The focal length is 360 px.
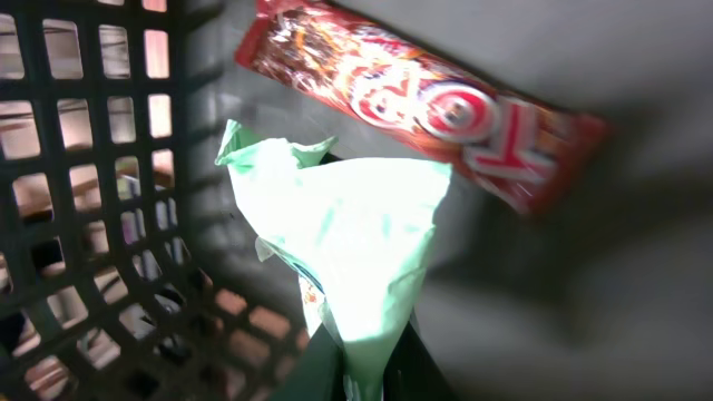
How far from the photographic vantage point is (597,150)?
16.5 cm

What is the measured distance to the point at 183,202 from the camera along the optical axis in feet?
0.838

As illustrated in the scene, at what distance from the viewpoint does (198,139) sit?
0.801ft

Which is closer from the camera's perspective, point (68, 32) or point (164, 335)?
point (68, 32)

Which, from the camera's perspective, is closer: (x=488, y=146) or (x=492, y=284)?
(x=488, y=146)

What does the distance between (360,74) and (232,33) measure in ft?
0.301

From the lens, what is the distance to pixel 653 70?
0.149 meters

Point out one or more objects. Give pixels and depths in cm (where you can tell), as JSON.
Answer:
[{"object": "red snack wrapper", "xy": [423, 100], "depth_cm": 16.4}, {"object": "pale green packet", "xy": [357, 256]}]

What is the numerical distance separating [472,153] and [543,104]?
3.9 cm

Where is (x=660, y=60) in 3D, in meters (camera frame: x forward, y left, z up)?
(0.148, -0.124, 0.058)

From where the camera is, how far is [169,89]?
0.745 feet

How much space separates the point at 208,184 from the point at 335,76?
130 millimetres

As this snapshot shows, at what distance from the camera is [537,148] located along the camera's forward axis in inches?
6.32

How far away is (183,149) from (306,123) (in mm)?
96

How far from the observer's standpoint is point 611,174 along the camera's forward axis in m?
0.167

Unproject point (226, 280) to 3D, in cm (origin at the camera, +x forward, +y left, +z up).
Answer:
(26.9, 9.9, -5.9)

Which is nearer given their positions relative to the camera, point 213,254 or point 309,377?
point 309,377

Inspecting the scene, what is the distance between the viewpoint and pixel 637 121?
158 millimetres
